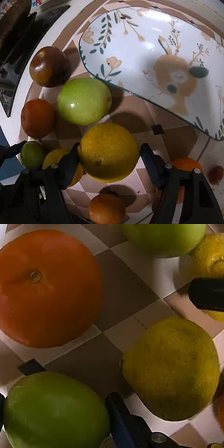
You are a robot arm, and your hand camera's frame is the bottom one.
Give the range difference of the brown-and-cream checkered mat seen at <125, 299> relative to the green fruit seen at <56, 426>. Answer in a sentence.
Subtracting the depth of the green fruit seen at <56, 426> from that of the brown-and-cream checkered mat seen at <125, 299> gives 4.7 centimeters.

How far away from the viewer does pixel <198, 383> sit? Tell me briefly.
The distance from the camera to pixel <198, 383> is 8.6 centimeters.

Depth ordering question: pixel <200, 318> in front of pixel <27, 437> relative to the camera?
no

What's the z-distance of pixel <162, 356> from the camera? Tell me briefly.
In camera coordinates, pixel <162, 356> has a depth of 8.9 centimeters.

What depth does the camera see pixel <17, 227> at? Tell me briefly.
Looking through the camera, pixel <17, 227> is about 11.4 centimeters away.

